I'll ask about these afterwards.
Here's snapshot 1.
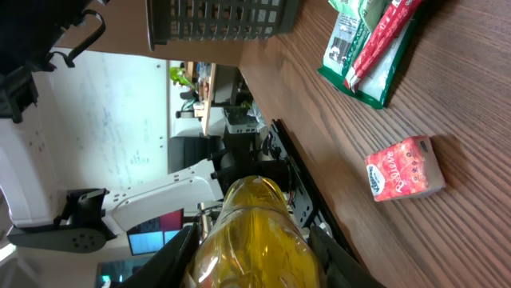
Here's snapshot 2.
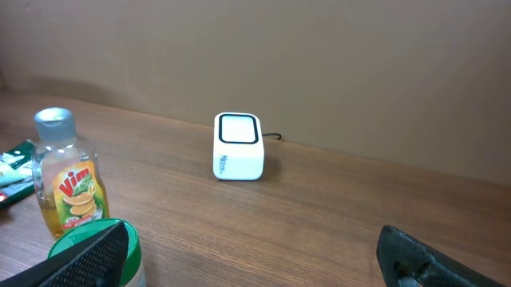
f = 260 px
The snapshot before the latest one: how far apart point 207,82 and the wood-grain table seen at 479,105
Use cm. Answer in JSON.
{"answer_cm": 199.4}
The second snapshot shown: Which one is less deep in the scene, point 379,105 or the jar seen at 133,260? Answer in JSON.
{"answer": "jar seen at 133,260"}
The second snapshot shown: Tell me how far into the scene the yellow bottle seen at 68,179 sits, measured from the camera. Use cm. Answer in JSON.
{"answer_cm": 26.7}
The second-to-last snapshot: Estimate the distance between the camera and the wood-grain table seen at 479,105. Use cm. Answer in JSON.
{"answer_cm": 21.6}
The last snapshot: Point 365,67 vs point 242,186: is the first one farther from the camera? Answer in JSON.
{"answer": true}
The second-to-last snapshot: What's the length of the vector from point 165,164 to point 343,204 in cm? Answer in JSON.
{"answer_cm": 307.1}
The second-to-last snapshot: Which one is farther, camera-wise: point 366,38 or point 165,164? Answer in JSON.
{"answer": "point 165,164"}
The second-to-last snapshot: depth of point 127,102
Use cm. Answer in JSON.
{"answer_cm": 266.4}
